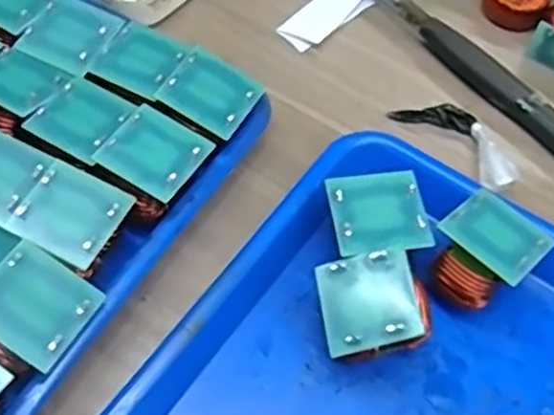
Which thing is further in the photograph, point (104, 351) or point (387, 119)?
point (387, 119)

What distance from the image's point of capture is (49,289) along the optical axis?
338 mm

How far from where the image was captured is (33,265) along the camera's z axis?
34.0cm

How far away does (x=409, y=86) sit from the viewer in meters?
0.490

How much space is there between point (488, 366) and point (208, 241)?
166 millimetres

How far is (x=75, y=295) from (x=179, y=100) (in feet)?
0.411

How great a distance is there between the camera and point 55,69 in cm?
41.7

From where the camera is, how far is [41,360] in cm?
32.4

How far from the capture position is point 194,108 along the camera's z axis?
40.7cm

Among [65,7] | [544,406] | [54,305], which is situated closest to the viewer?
[54,305]

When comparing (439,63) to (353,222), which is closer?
(353,222)

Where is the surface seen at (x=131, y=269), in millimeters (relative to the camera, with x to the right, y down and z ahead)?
(-72, 31, 367)

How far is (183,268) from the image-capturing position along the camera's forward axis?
409 millimetres

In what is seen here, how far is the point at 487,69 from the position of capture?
47.9 cm

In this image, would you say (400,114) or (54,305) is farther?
(400,114)

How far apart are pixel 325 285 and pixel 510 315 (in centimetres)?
10.8

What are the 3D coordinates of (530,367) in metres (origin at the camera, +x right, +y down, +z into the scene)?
(0.130, 0.082, 0.378)

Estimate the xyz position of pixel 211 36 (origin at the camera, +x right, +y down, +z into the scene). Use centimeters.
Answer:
(-4.4, -11.6, 50.1)

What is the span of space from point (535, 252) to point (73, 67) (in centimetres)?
26.9

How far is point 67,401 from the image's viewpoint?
360 mm

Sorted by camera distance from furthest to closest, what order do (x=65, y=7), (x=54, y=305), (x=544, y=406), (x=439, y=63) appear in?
1. (x=439, y=63)
2. (x=65, y=7)
3. (x=544, y=406)
4. (x=54, y=305)

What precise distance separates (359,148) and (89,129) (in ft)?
0.486

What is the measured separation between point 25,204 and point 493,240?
0.231m
